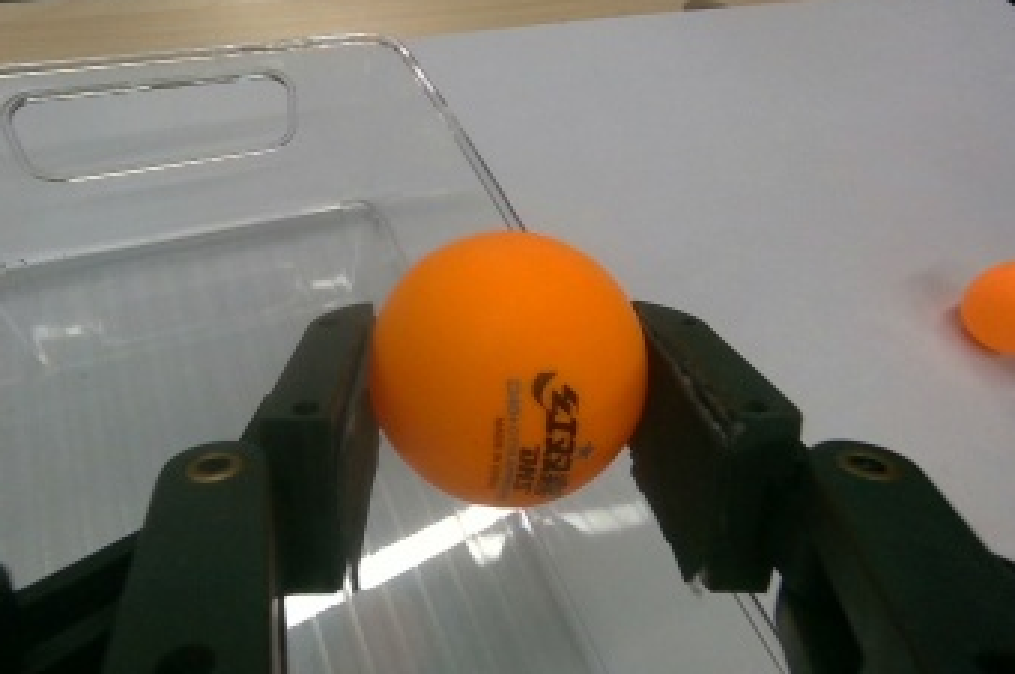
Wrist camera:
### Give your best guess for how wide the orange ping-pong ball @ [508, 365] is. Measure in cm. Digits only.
3.4

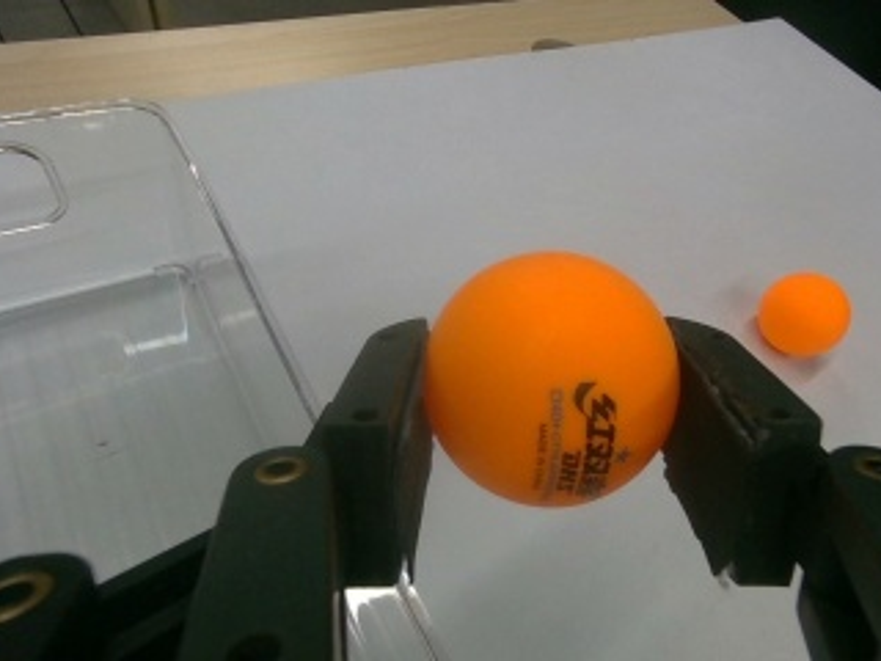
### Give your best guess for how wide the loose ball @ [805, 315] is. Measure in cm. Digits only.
4.0

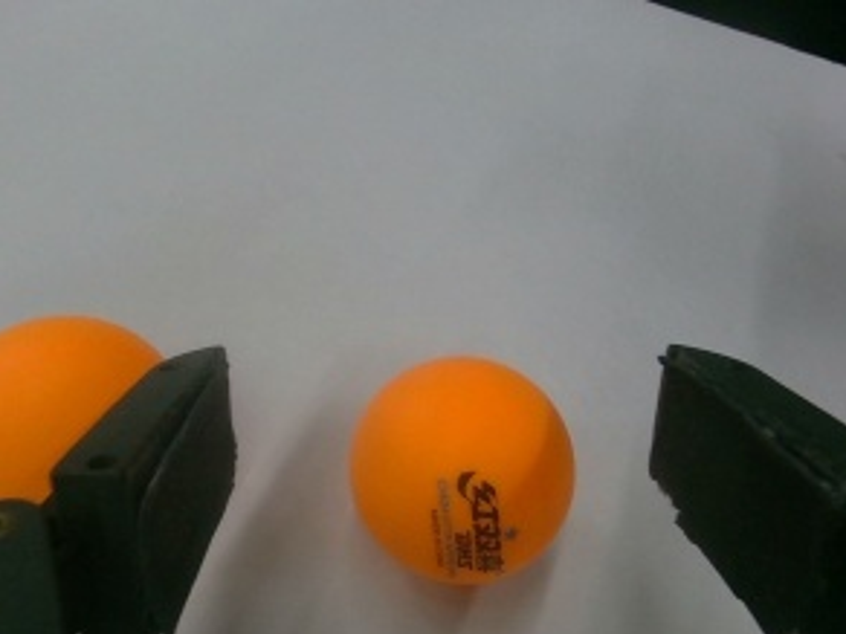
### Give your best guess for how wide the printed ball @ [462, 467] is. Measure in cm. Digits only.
3.7

